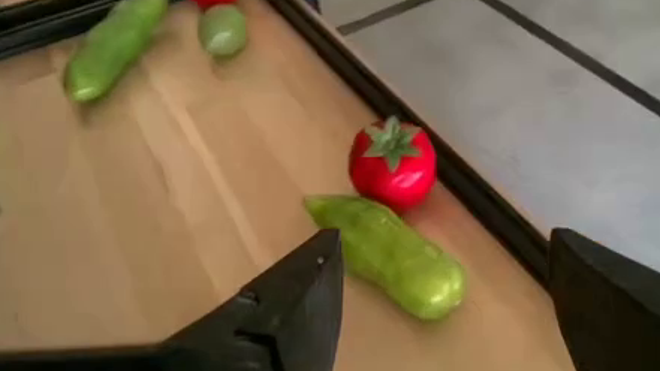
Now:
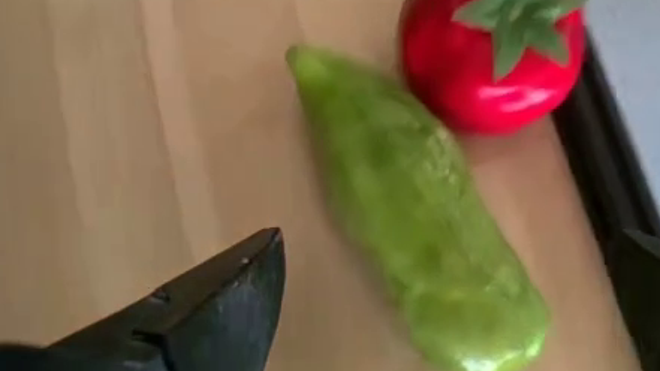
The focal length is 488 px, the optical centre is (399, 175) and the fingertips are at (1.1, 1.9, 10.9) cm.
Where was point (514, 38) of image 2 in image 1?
[393, 154]
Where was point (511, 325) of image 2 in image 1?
[437, 269]
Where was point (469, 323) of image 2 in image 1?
[416, 273]
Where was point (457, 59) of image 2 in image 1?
[373, 173]
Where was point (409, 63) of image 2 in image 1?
[357, 185]
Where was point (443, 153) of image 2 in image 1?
[382, 212]
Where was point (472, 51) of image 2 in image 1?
[377, 167]
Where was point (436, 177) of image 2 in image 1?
[381, 222]
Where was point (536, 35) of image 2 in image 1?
[403, 150]
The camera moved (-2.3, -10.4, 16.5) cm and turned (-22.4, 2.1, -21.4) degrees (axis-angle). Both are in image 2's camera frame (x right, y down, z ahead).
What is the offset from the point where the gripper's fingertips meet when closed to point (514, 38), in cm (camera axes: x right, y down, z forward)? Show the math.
Match in image 1: (393, 154)
Lens distortion: small
Corrected for the turn = (393, 154) rotated by (22.4, -2.1, 21.4) degrees = (421, -51)
Disparity in x = 421 - 514 = -93 px
Pixels from centre = 421 - 399 = 22 px
Depth = (focal length * move right - pixels from centre * move ahead) / disparity = (488 * (-2.3) - 22 * 16.5) / (-93) = (-1122.4 - 363) / (-93) = -1485.4 / (-93) = 16.0 cm
Right of the camera = (x - centre x) * depth / focal length = (514 - 399) * 16.0 / 488 = 3.8 cm
Down from the camera = (y - centre y) * depth / focal length = (38 - 175) * 16.0 / 488 = -4.5 cm
From the fingertips = (right, down, depth) - fingertips = (3.8, -4.5, 16.0) - (1.1, 1.9, 10.9) = (2.7, -6.4, 5.1) cm
If I closed now, would that point be between the fingertips? no
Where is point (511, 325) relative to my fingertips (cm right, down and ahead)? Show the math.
Match in image 1: (437, 269)
Lens distortion: small
Corrected for the turn = (437, 269) rotated by (22.4, -2.1, 21.4) degrees = (418, 84)
Disparity in y = 84 - 325 = -241 px
Pixels from centre = 84 - 175 = -91 px
Depth = (focal length * move down - pixels from centre * move ahead) / disparity = (488 * (-10.4) - (-91) * 16.5) / (-241) = (-5075.2 - (-1501.5)) / (-241) = -3573.7 / (-241) = 14.8 cm
Right of the camera = (x - centre x) * depth / focal length = (511 - 399) * 14.8 / 488 = 3.4 cm
Down from the camera = (y - centre y) * depth / focal length = (325 - 175) * 14.8 / 488 = 4.5 cm
From the fingertips = (right, down, depth) - fingertips = (3.4, 4.5, 14.8) - (1.1, 1.9, 10.9) = (2.3, 2.6, 3.9) cm
If I closed now, would that point be between the fingertips? no
